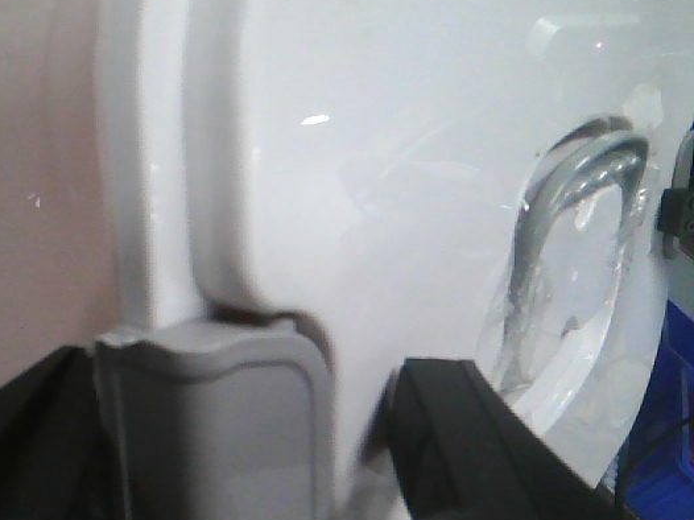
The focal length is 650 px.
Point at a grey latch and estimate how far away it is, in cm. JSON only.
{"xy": [213, 432], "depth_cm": 8.4}
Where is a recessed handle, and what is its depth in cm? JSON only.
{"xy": [575, 234], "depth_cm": 19.7}
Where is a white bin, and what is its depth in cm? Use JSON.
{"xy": [378, 168], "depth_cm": 10.7}
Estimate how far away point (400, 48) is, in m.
0.103
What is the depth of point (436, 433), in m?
0.089
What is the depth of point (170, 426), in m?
0.084
